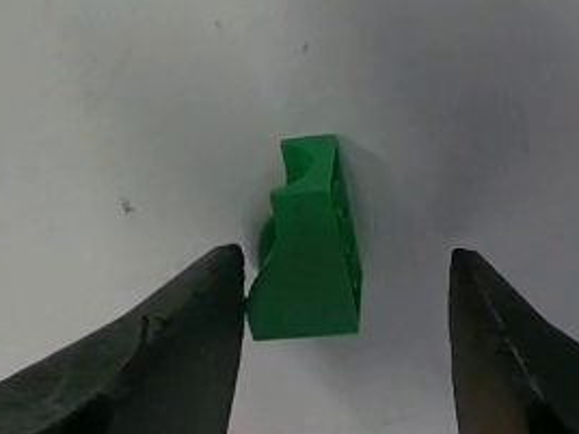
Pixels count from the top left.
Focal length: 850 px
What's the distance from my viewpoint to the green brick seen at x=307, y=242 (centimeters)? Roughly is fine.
The green brick seen at x=307, y=242 is at a depth of 14cm.
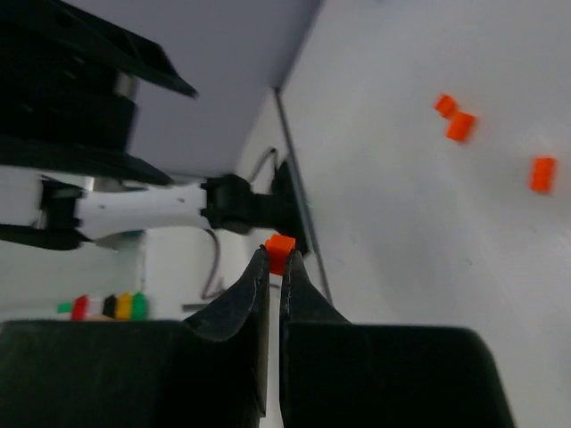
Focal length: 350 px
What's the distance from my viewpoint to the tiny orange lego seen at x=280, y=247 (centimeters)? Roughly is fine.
The tiny orange lego seen at x=280, y=247 is at a depth of 14cm.
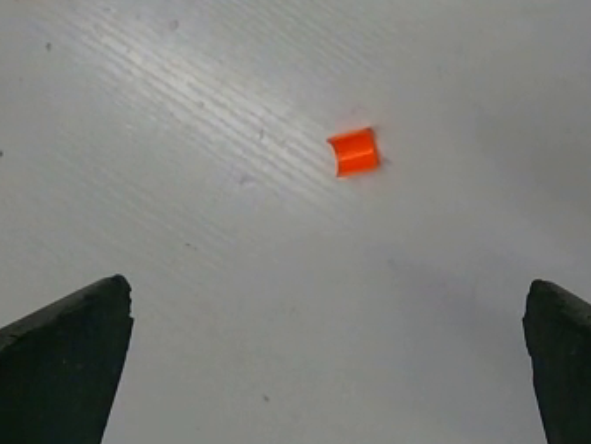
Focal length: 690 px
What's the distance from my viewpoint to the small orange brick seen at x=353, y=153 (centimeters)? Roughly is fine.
The small orange brick seen at x=353, y=153 is at a depth of 27cm.
